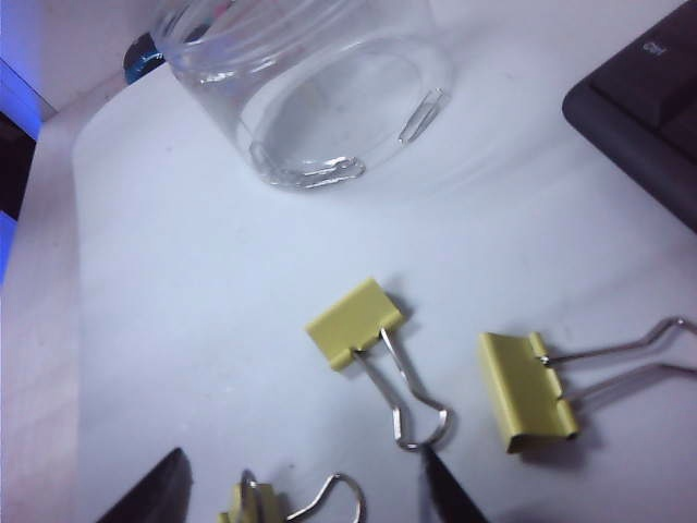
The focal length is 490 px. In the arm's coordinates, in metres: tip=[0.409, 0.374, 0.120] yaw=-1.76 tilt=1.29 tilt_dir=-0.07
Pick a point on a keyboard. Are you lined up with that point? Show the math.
Keyboard: at (635, 106)
Spot straight below the gripper: (370, 503)
Offset right in the image ≈ 0.084 m
Offset up in the image ≈ 0.085 m
Image right, in the arm's axes = (cos(yaw), sin(yaw)) = (cos(-1.76), sin(-1.76)) = (-0.188, -0.982)
Image up, in the arm's axes = (-sin(yaw), cos(yaw)) = (0.982, -0.188)
Move = offset right * image right + offset up * image up = 0.084 * (-0.188, -0.982) + 0.085 * (0.982, -0.188) = (0.068, -0.098) m
Target = tip + move = (0.409, 0.374) + (0.068, -0.098) = (0.477, 0.276) m
Length of the move = sqrt(0.068^2 + (-0.098)^2) = 0.119 m
Lined up (within 0.02 m)? 0.119 >= 0.02, so no
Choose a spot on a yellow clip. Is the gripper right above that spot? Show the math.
Yellow clip: at (530, 409)
Spot straight below the gripper: (370, 503)
Offset right in the image ≈ 0.041 m
Offset up in the image ≈ 0.013 m
Image right, in the arm's axes = (cos(yaw), sin(yaw)) = (cos(-1.76), sin(-1.76)) = (-0.188, -0.982)
Image up, in the arm's axes = (-sin(yaw), cos(yaw)) = (0.982, -0.188)
Move = offset right * image right + offset up * image up = 0.041 * (-0.188, -0.982) + 0.013 * (0.982, -0.188) = (0.005, -0.043) m
Target = tip + move = (0.409, 0.374) + (0.005, -0.043) = (0.414, 0.331) m
Length of the move = sqrt(0.005^2 + (-0.043)^2) = 0.043 m
Lined up (within 0.02 m)? 0.043 >= 0.02, so no
